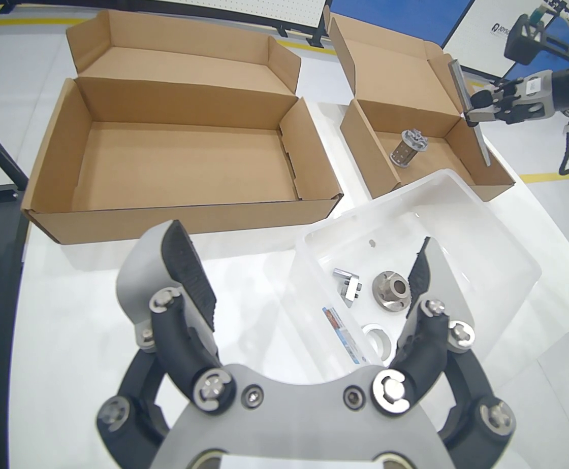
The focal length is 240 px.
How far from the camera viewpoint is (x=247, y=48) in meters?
0.489

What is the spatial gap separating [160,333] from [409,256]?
0.395 metres

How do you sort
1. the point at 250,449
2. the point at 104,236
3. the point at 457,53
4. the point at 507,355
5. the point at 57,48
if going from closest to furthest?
1. the point at 250,449
2. the point at 104,236
3. the point at 507,355
4. the point at 57,48
5. the point at 457,53

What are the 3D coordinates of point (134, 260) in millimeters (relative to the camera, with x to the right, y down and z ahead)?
(-55, 9, 89)

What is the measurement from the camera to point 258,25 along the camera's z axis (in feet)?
5.533

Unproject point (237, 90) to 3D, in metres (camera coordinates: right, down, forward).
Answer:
(-0.074, -0.227, 0.374)

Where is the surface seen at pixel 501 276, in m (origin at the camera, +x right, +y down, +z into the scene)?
(0.311, 0.060, 0.327)

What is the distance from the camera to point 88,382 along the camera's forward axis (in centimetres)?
21.2

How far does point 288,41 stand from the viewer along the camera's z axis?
68.87 inches

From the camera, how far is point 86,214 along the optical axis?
0.748ft

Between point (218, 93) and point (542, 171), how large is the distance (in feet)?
9.006

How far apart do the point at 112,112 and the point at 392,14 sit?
2435 millimetres

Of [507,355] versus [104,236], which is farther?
[507,355]

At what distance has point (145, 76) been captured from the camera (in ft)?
1.178

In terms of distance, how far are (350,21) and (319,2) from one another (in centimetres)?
170.4

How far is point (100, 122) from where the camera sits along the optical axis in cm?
35.9

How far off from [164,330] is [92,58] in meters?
0.473

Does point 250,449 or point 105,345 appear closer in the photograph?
point 250,449

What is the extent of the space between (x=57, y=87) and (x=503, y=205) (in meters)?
1.696

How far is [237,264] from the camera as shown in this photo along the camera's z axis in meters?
0.305

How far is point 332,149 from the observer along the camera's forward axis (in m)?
0.466

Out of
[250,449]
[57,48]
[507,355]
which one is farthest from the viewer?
[57,48]

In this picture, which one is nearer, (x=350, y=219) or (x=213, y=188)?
(x=350, y=219)
